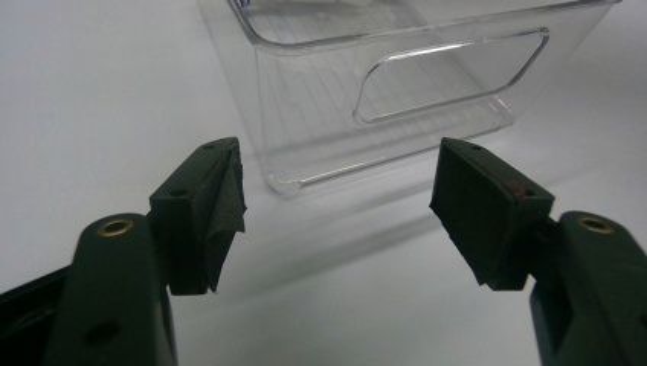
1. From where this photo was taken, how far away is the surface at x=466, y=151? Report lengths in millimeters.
roughly 97 mm
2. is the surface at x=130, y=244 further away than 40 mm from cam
yes
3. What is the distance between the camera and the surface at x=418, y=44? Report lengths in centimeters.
roughly 10.9 cm
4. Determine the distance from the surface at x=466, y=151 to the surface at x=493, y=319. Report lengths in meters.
roughly 0.083 m
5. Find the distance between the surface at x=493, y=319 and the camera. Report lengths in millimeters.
roughly 137 mm
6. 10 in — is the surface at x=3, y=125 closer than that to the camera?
yes
